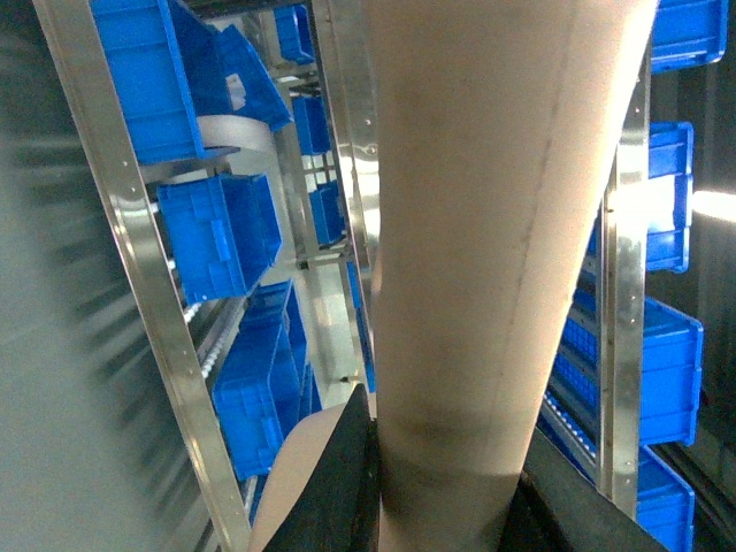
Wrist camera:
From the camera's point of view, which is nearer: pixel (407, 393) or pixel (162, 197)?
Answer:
pixel (407, 393)
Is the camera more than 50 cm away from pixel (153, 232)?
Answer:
yes
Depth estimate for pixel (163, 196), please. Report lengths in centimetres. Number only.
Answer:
111.1
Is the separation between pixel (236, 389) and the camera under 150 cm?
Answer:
yes
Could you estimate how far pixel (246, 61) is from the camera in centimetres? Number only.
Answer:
142.9
